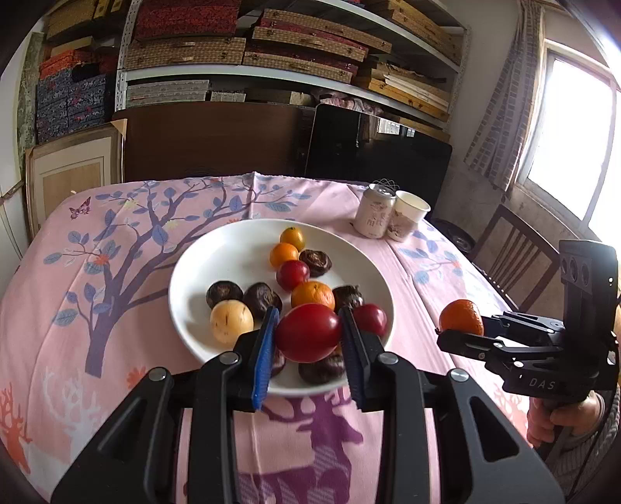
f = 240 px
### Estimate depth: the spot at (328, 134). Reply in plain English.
Somewhere near 99.9 centimetres.

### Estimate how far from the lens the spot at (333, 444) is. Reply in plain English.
Roughly 16.2 centimetres from the viewpoint.

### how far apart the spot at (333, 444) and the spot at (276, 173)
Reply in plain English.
The distance is about 112.2 centimetres.

